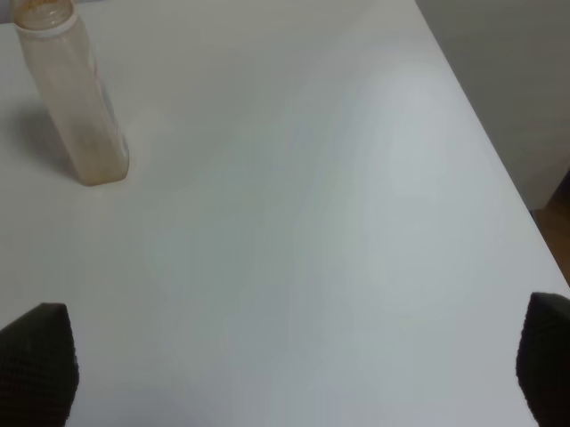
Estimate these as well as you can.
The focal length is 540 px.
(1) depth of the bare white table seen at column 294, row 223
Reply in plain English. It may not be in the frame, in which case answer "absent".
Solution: Looks like 44.2 centimeters.
